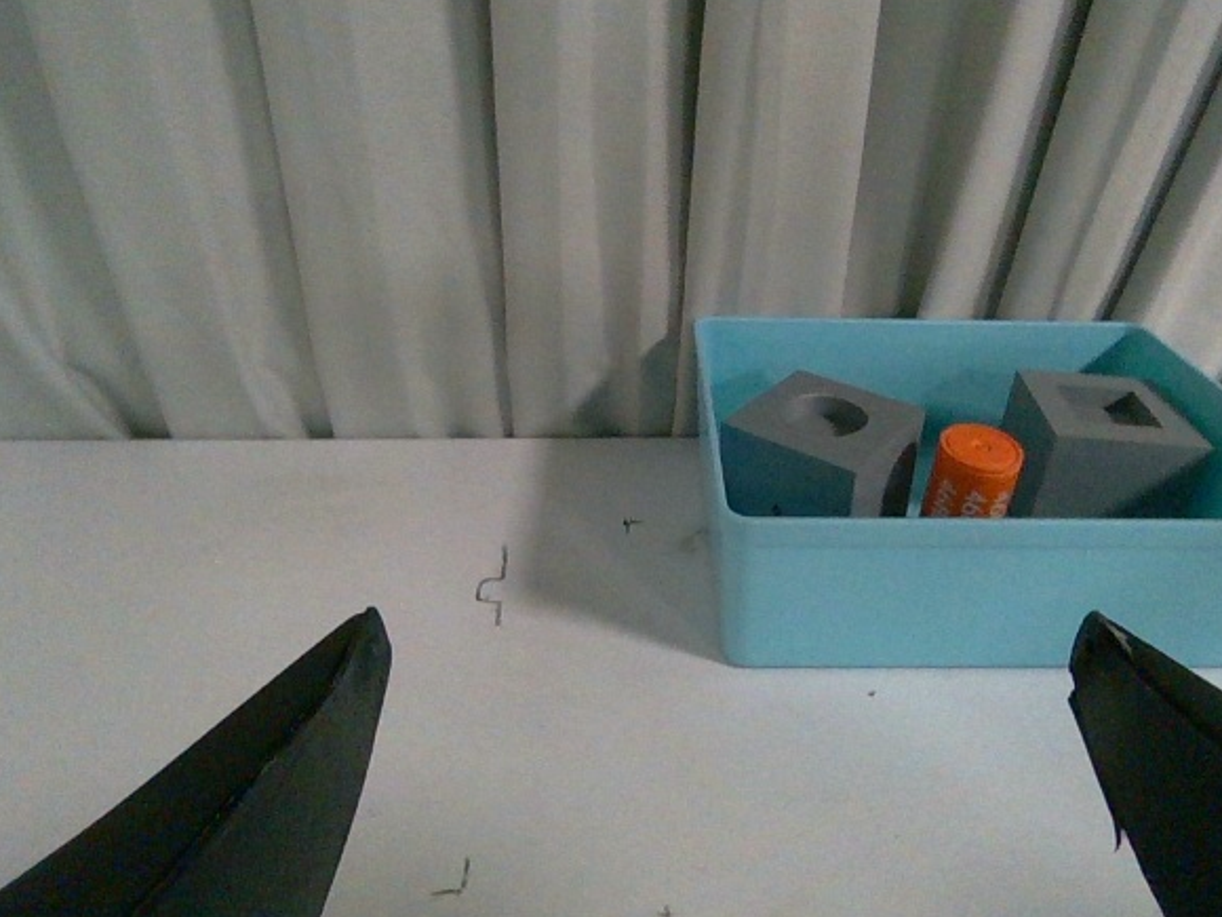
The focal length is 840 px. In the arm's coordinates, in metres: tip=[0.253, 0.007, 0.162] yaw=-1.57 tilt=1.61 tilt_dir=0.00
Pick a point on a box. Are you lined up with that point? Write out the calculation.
Box: at (974, 582)
Going straight down, the gripper lands: below the image
Offset right in the image ≈ 0.162 m
Offset up in the image ≈ 0.247 m
Image right, in the arm's axes = (cos(yaw), sin(yaw)) = (cos(-1.57), sin(-1.57)) = (0.001, -1.000)
Image up, in the arm's axes = (-sin(yaw), cos(yaw)) = (1.000, 0.001)
Move = offset right × image right + offset up × image up = 0.162 × (0.001, -1.000) + 0.247 × (1.000, 0.001) = (0.247, -0.162) m
Goal = tip + move = (0.253, 0.007) + (0.247, -0.162) = (0.500, -0.155) m
Distance to move = √(0.247² + (-0.162)²) = 0.295 m
Lined up (within 0.02 m)? 0.295 ≥ 0.02, so no
